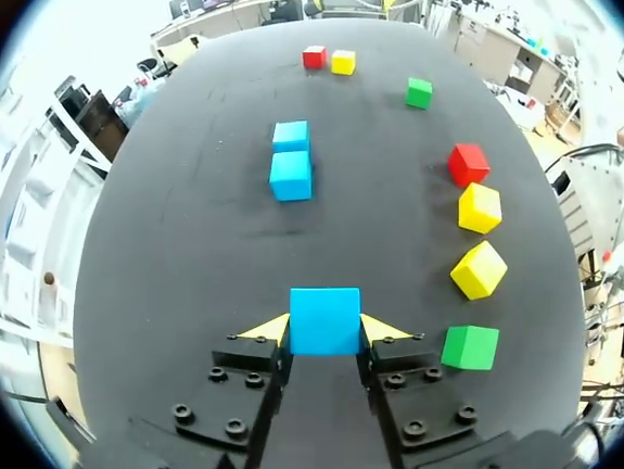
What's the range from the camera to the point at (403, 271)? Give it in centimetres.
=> The point at (403, 271) sits about 16.6 centimetres away.
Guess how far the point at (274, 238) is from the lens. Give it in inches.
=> Roughly 7.4 inches.
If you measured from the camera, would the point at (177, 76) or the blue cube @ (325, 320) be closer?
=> It's the blue cube @ (325, 320).
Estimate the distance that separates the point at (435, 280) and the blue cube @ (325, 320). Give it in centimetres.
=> approx 11.3 centimetres
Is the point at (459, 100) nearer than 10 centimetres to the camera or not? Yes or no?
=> no
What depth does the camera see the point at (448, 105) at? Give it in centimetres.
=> Depth: 24.2 centimetres.
